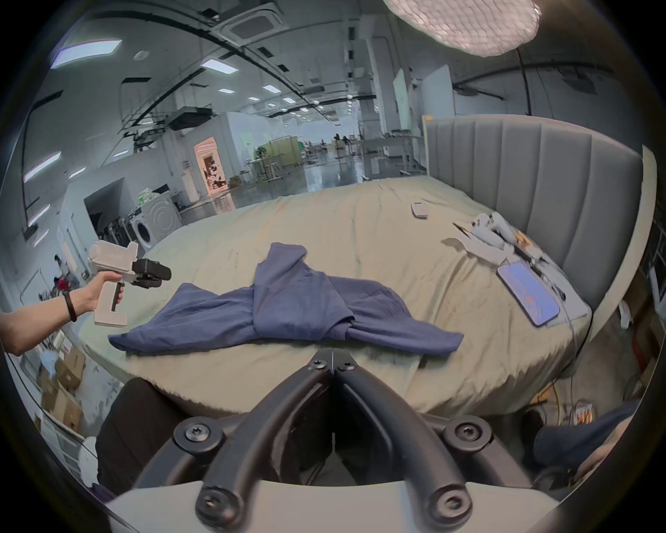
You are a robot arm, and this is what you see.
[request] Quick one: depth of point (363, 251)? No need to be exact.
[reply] ~49 centimeters.
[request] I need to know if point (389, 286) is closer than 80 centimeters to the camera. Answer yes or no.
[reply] Yes.
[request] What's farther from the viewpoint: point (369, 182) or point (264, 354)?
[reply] Point (369, 182).
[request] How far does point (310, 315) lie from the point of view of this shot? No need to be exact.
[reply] ~30 centimeters.
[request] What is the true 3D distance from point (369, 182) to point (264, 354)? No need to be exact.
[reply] ~106 centimeters.
